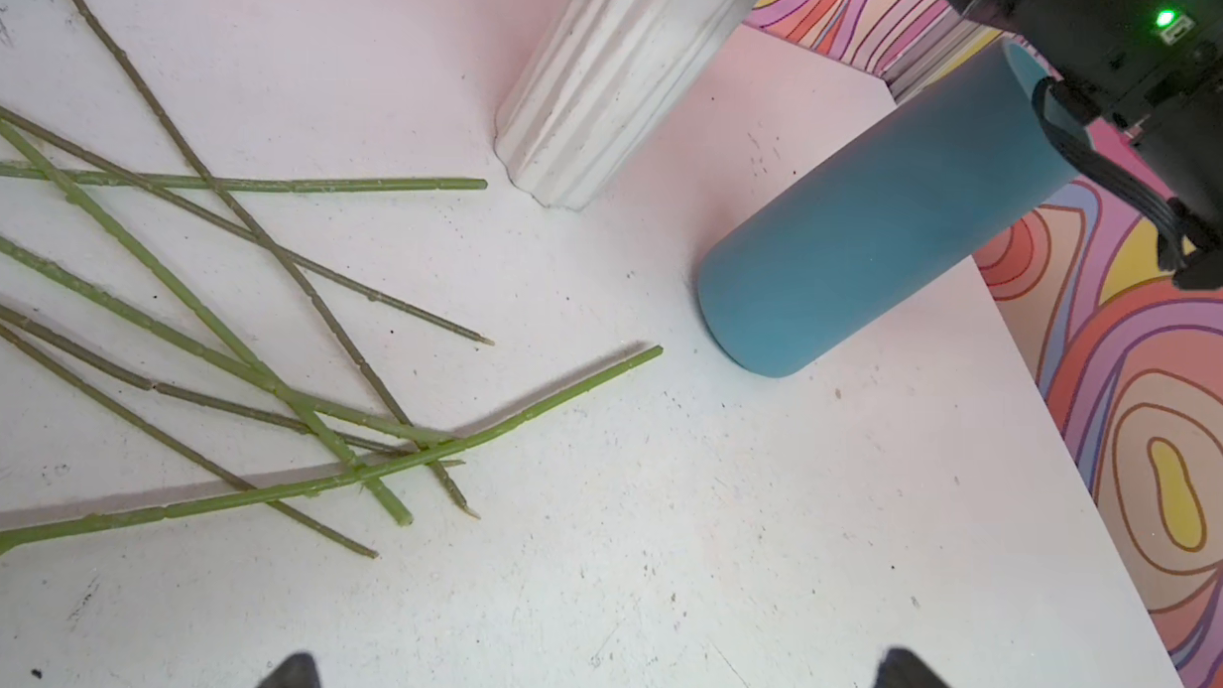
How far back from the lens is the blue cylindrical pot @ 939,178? 13.0 in.
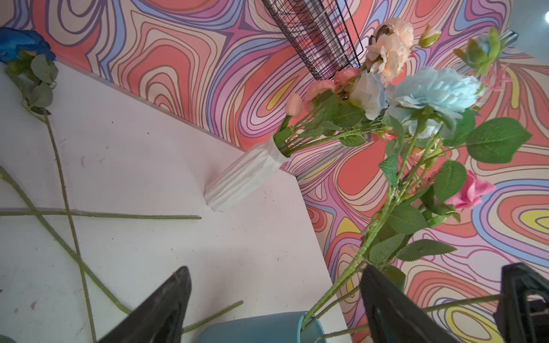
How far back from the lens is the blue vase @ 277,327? 9.9 in.
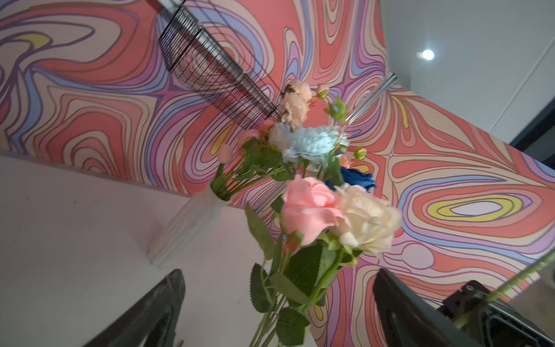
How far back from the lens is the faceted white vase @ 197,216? 17.3 in.
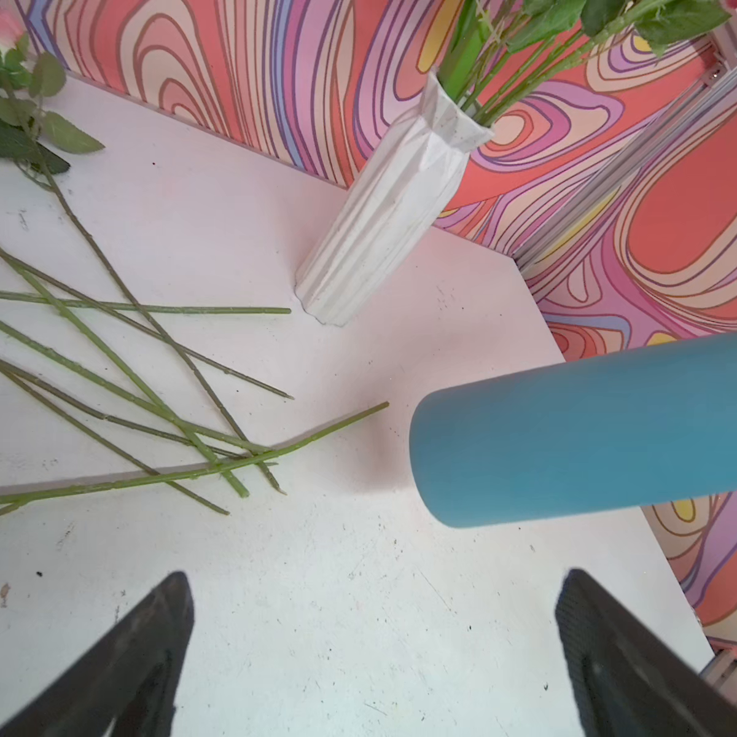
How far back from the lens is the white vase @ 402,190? 13.7 in.
